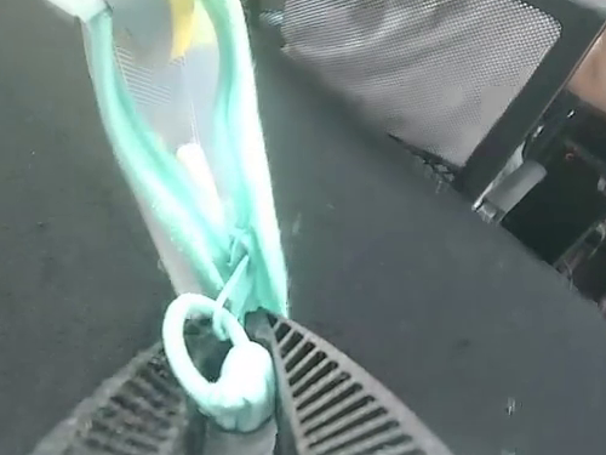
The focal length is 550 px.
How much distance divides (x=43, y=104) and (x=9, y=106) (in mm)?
22

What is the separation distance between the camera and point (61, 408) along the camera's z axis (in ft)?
0.812

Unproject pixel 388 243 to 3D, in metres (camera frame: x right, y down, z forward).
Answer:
(0.063, 0.012, 0.410)

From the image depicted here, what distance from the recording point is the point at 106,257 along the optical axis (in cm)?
31.3

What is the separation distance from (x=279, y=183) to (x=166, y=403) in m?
0.326

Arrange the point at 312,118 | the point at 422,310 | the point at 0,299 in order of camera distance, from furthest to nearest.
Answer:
the point at 312,118
the point at 422,310
the point at 0,299

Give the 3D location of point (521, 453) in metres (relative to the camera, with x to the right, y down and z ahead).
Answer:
(0.125, 0.130, 0.322)

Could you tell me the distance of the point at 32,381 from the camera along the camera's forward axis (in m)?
0.251

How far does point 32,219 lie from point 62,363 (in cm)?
9.7

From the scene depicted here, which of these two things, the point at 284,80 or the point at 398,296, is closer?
the point at 398,296

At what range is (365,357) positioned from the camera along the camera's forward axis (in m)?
0.328

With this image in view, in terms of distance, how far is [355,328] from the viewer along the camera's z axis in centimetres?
34.2

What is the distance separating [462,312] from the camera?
15.19 inches

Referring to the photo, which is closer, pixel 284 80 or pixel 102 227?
pixel 102 227

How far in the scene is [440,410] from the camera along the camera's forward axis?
32.2cm

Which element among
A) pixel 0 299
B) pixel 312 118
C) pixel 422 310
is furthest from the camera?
pixel 312 118

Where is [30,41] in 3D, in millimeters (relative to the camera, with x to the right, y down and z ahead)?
(-215, -147, 431)

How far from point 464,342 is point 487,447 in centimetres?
7.0

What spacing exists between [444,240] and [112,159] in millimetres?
255

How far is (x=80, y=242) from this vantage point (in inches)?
12.36

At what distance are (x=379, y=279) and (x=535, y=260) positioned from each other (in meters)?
0.159

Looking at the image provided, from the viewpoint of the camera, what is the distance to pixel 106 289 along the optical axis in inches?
11.76
